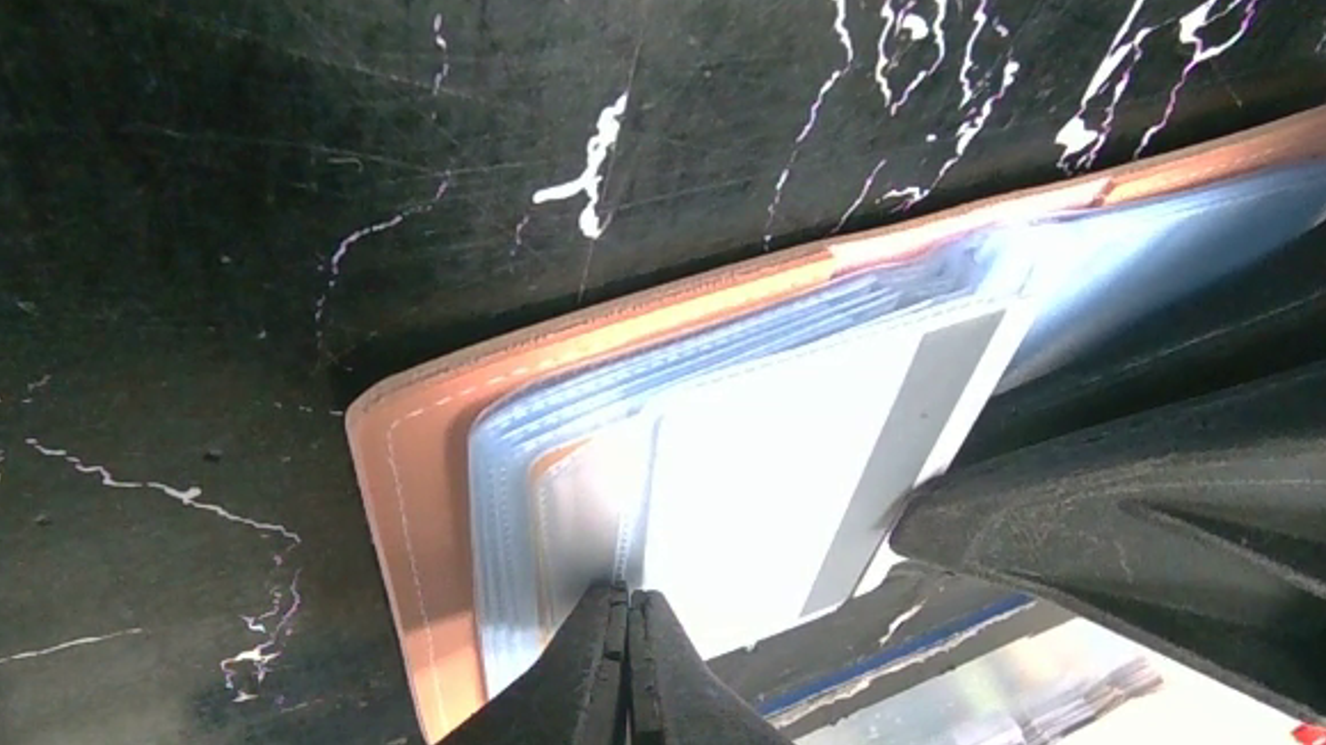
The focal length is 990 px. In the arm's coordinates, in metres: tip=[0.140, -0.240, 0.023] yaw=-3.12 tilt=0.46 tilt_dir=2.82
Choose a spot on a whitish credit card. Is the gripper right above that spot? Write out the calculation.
Whitish credit card: at (785, 501)
Where the gripper would land: (587, 537)
Error right in the image ≈ 0.026 m
Error up in the image ≈ 0.010 m
Image right, in the arm's axes = (cos(yaw), sin(yaw)) = (cos(-3.12), sin(-3.12)) = (-1.000, -0.022)
Image up, in the arm's axes = (-sin(yaw), cos(yaw)) = (0.022, -1.000)
Move = error right × image right + error up × image up = 0.026 × (-1.000, -0.022) + 0.010 × (0.022, -1.000) = (-0.026, -0.011) m
Target = tip + move = (0.140, -0.240) + (-0.026, -0.011) = (0.114, -0.251) m
Distance to move = √((-0.026)² + (-0.011)²) = 0.028 m
Lined up (within 0.02 m)? 0.028 ≥ 0.02, so no
